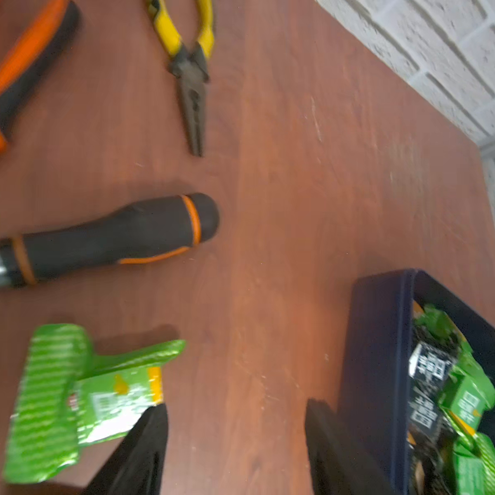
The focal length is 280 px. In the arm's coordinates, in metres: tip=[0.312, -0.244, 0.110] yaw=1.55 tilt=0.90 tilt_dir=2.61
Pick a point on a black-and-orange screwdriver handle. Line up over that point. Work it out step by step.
Black-and-orange screwdriver handle: at (106, 244)
Going straight down, the gripper lands at: (158, 380)
Offset right in the picture ≈ -0.041 m
Offset up in the picture ≈ 0.069 m
Picture right, in the arm's axes = (cos(yaw), sin(yaw)) = (cos(1.55), sin(1.55)) = (0.021, 1.000)
Picture up, in the arm's axes = (-sin(yaw), cos(yaw)) = (-1.000, 0.021)
Move = offset right × picture right + offset up × picture up = -0.041 × (0.021, 1.000) + 0.069 × (-1.000, 0.021) = (-0.070, -0.040) m
Goal = tip + move = (0.312, -0.244) + (-0.070, -0.040) = (0.242, -0.284) m
Length of the move = √((-0.070)² + (-0.040)²) = 0.081 m
Lined up before the move (within 0.02 m)? 0.081 ≥ 0.02, so no
